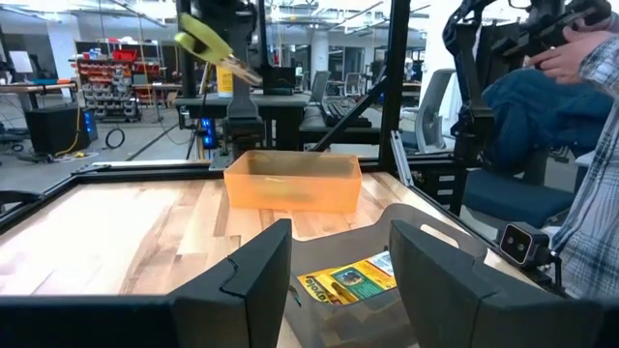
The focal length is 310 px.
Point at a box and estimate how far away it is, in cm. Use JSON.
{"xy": [282, 180], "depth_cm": 55.9}
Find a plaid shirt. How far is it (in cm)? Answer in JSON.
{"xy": [585, 241], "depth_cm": 34.7}
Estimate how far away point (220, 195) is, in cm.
63.6
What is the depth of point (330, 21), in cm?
390.6
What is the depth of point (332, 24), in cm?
391.2
